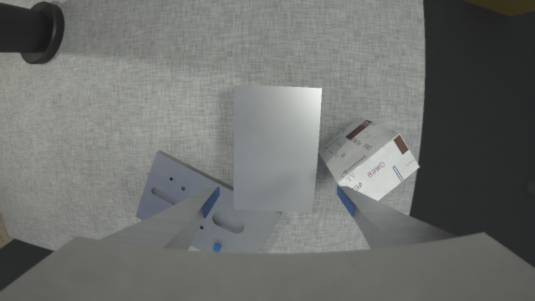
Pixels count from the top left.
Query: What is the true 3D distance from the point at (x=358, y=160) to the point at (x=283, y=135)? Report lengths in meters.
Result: 0.069
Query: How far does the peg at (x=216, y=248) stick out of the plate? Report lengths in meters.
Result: 0.006
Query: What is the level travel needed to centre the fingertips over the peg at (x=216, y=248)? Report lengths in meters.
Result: 0.143
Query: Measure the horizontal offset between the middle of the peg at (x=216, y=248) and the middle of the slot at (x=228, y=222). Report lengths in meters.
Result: 0.038
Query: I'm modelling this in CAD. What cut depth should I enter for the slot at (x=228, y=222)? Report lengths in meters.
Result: 0.007
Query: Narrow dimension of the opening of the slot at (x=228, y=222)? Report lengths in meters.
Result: 0.020
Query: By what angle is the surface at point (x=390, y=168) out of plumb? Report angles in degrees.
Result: 90
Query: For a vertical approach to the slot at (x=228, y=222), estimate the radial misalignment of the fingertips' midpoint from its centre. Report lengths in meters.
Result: 0.106
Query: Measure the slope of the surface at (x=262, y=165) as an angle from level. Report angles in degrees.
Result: 0
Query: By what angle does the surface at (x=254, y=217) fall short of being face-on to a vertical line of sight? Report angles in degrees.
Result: 0
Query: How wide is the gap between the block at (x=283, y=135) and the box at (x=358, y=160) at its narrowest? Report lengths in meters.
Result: 0.009
